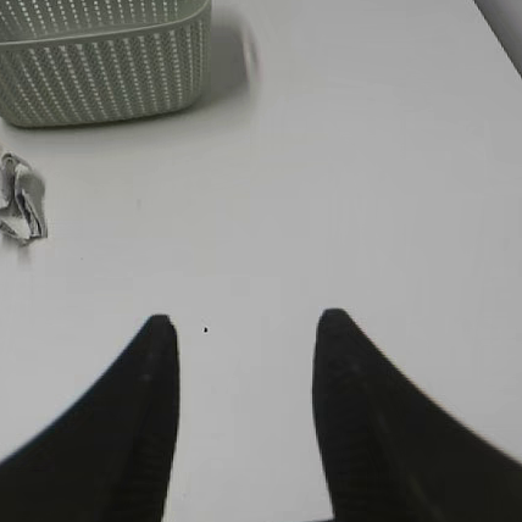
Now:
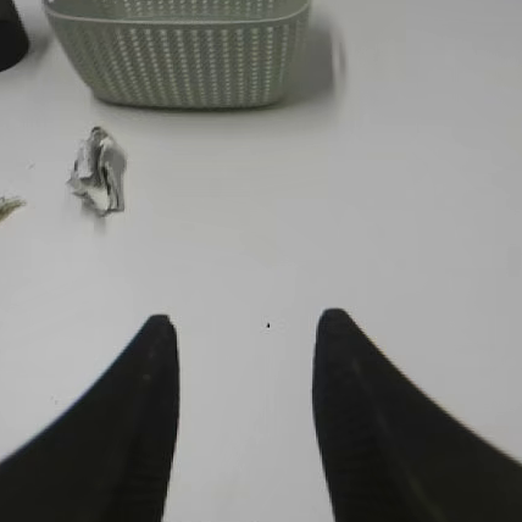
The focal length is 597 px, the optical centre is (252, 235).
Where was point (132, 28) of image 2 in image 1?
[32, 48]
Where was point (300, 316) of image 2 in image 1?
[239, 317]
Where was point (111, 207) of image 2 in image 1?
[33, 235]
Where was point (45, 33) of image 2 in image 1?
out of view
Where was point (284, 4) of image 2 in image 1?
[188, 5]
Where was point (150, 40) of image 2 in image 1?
[53, 58]
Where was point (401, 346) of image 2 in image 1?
hidden
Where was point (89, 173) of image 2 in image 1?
[6, 203]
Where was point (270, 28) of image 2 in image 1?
[172, 31]
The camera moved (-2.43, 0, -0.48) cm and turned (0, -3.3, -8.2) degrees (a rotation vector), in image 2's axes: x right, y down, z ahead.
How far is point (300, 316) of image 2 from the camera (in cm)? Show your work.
Same point in image 1: (239, 317)
Lens distortion: small
With the camera's turn undone = (239, 317) rotated by (0, 3.3, 8.2) degrees = (262, 317)
Shift in x = 262 - 300 = -38 px
Pixels from centre = 262 - 252 = 10 px
Depth = (focal length · move right - pixels from centre · move ahead) / shift = (597 · (-2.43) - 10 · (-0.48)) / (-38) = (-1450.71 - (-4.8)) / (-38) = -1445.91 / (-38) = 38.1 cm
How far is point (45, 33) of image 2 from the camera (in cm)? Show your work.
Same point in image 1: out of view, so can't triangulate
Depth ≈ 56.8 cm
